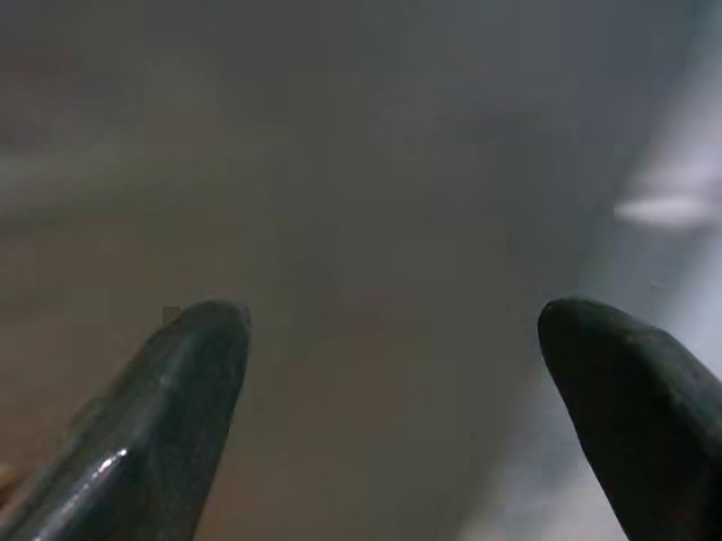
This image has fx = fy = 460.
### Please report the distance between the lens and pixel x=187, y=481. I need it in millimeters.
67 millimeters

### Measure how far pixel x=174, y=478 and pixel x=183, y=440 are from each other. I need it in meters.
0.005 meters

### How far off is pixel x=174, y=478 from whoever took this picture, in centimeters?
6.4 centimeters

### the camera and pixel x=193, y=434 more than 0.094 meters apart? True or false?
false

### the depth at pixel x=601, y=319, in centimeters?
8.0 centimeters

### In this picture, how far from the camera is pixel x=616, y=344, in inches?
2.9 inches

